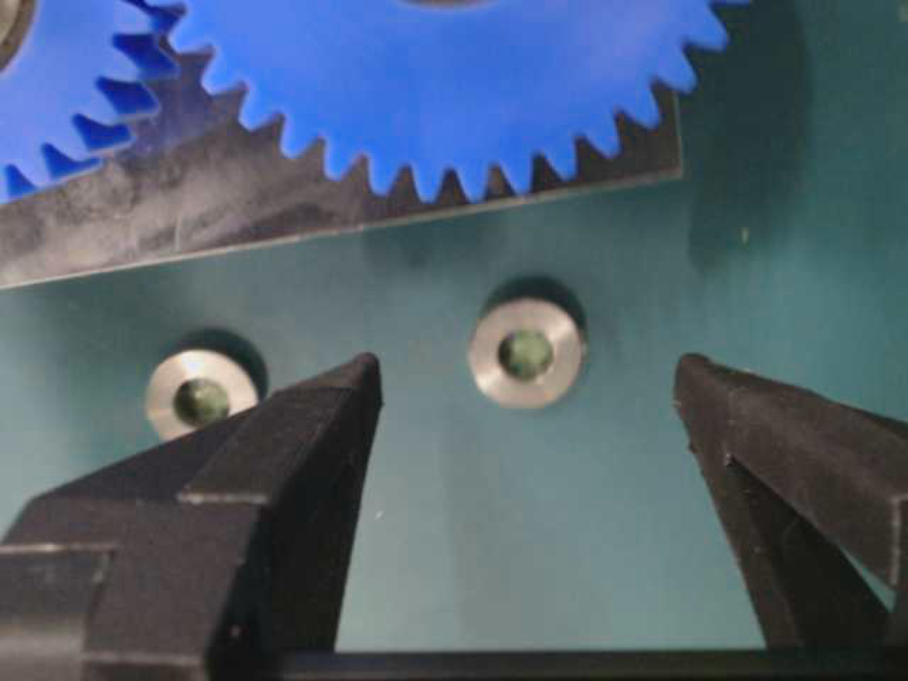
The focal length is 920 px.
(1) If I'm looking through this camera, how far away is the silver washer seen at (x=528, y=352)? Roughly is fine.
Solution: 0.20 m
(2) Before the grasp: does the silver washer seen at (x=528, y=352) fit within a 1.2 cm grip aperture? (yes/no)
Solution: no
